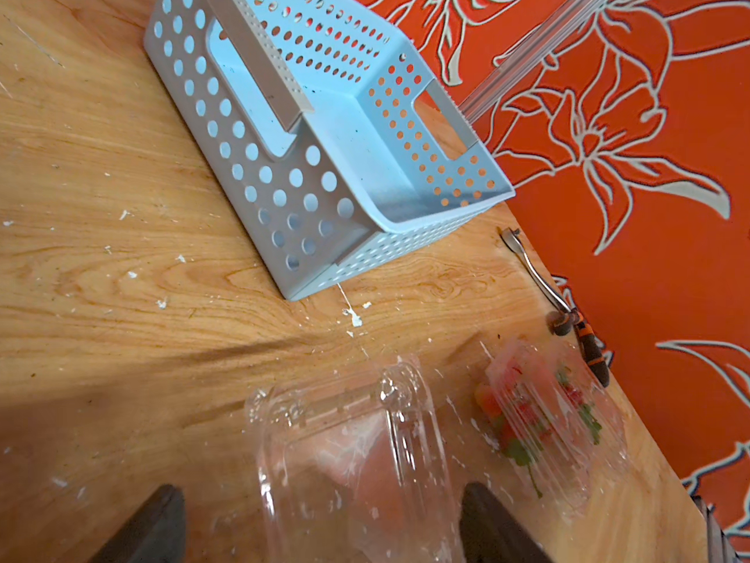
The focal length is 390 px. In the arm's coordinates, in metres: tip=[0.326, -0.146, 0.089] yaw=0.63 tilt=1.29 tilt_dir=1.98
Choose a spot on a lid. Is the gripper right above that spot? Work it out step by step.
Lid: at (361, 427)
Going straight down, the gripper lands at: (194, 553)
Error right in the image ≈ 0.084 m
Error up in the image ≈ 0.065 m
Image right, in the arm's axes = (cos(yaw), sin(yaw)) = (cos(0.63), sin(0.63)) = (0.808, 0.589)
Image up, in the arm's axes = (-sin(yaw), cos(yaw)) = (-0.589, 0.808)
Move = error right × image right + error up × image up = 0.084 × (0.808, 0.589) + 0.065 × (-0.589, 0.808) = (0.030, 0.102) m
Target = tip + move = (0.326, -0.146) + (0.030, 0.102) = (0.356, -0.044) m
Length of the move = √(0.030² + 0.102²) = 0.106 m
Lined up (within 0.02 m)? 0.106 ≥ 0.02, so no
